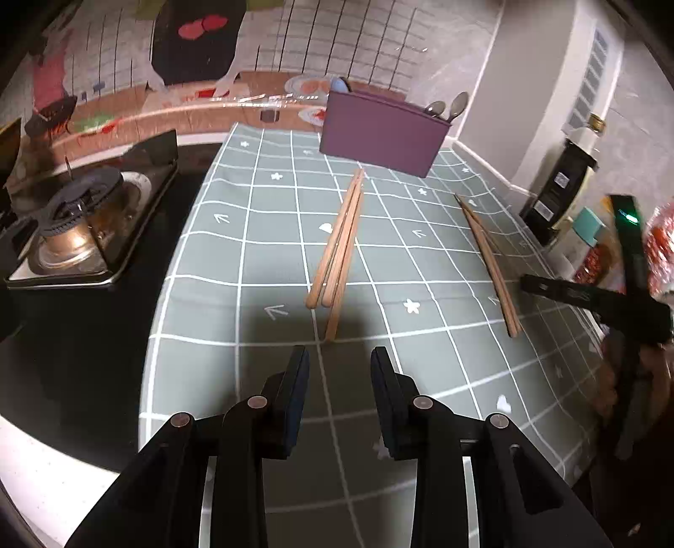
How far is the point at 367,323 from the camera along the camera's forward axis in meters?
0.176

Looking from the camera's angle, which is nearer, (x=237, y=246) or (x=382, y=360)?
(x=382, y=360)

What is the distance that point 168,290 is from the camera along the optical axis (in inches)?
5.78

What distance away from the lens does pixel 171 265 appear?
0.531ft

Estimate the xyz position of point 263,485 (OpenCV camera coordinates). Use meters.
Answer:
(-0.037, 0.099, 0.096)

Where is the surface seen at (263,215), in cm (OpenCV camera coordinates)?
(-7.1, -6.5, 23.2)

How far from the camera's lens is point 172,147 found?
0.782 feet

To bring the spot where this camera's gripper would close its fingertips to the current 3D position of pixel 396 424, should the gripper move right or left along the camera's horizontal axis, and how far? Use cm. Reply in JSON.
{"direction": "right", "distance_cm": 1.8}

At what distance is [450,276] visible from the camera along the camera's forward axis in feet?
0.750

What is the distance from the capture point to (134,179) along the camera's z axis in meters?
0.226

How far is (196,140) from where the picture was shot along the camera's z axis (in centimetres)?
34.0

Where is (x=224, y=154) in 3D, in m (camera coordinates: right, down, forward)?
(-0.150, -0.171, 0.289)

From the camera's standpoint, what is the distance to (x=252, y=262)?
0.190 meters

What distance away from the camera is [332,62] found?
1.064 feet

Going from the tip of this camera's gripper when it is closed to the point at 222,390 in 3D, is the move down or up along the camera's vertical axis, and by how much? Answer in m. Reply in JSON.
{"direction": "down", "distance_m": 0.023}

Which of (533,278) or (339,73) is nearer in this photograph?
(533,278)

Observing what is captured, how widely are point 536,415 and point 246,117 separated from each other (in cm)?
55.7

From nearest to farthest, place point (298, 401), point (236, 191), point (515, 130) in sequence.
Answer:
point (298, 401) → point (236, 191) → point (515, 130)

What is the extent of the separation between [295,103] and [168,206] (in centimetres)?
30.5

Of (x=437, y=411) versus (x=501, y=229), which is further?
(x=501, y=229)

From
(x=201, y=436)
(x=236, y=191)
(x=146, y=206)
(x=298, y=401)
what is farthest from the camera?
(x=236, y=191)

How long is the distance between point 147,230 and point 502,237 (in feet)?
1.420

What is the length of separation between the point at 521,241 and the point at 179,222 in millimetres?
437

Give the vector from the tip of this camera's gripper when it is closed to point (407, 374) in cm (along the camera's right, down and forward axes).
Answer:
(4.4, 2.3, 2.5)

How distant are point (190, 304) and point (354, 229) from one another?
0.522 ft

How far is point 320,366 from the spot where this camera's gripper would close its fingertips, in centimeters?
2.5

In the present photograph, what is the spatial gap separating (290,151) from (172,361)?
33.4 cm
